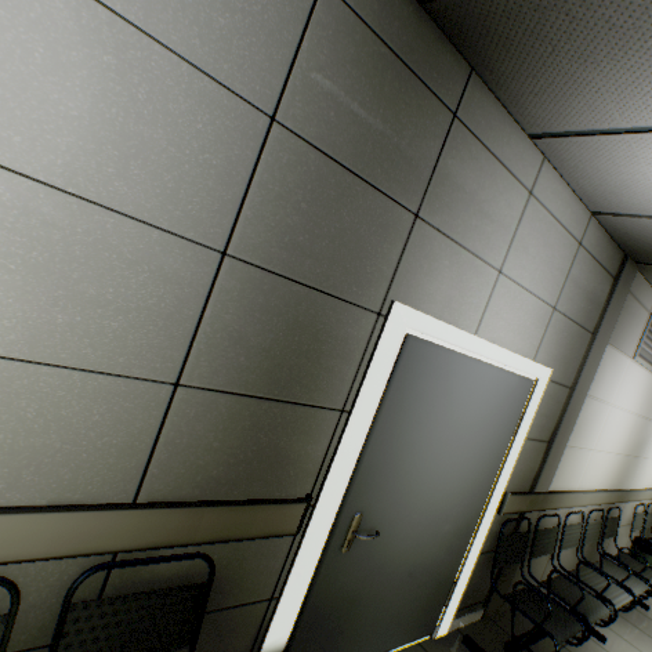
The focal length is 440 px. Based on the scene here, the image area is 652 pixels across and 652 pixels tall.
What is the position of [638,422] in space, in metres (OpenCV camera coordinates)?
(3.71, 1.14, 5.03)

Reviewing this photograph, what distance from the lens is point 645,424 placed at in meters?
5.23

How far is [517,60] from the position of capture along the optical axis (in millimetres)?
1792

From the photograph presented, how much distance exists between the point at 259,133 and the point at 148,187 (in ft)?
1.35

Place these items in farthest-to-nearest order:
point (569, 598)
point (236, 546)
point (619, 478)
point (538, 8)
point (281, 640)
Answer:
point (619, 478), point (569, 598), point (281, 640), point (236, 546), point (538, 8)

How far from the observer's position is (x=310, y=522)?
2.13 meters

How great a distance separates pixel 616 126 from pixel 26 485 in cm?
269

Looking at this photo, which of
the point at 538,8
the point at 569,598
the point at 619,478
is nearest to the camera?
the point at 538,8

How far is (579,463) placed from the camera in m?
4.20

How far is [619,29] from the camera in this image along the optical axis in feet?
4.75

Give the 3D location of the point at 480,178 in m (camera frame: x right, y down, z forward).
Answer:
(0.79, -0.75, 2.22)

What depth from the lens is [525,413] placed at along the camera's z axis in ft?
10.4

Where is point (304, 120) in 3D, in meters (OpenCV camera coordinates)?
(-0.07, -0.73, 1.59)

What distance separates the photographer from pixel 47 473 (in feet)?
4.64

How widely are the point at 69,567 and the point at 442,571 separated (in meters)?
2.47

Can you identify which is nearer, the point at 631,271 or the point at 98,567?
the point at 98,567

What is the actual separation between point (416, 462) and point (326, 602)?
892 millimetres

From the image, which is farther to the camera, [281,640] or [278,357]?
[281,640]

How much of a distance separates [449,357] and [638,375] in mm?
3423

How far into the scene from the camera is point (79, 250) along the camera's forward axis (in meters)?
1.30

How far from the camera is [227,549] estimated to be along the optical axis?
1910mm

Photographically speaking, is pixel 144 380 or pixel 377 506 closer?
pixel 144 380

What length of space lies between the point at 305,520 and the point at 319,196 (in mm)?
1504
